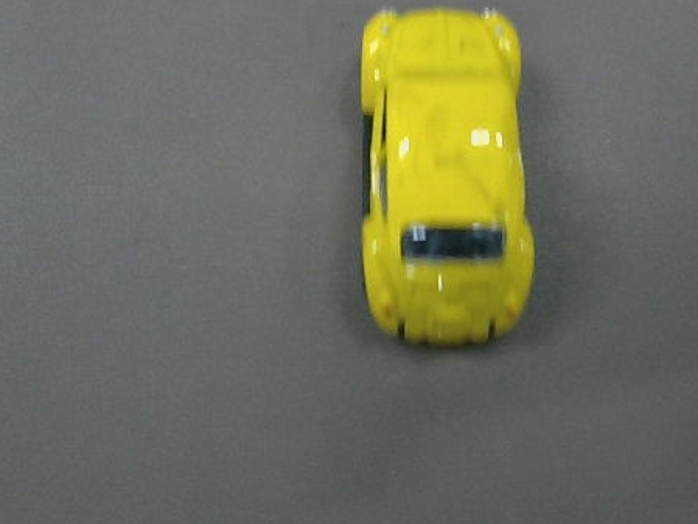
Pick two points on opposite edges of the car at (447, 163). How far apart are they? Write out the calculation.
Physical size ≈ 9.9 cm
Edges: (446, 8), (449, 344)
Apparent size = √((449 - 446)² + (344 - 8)²) = 336 px
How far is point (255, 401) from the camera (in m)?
0.199
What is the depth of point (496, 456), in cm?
19.4
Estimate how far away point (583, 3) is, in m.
0.246
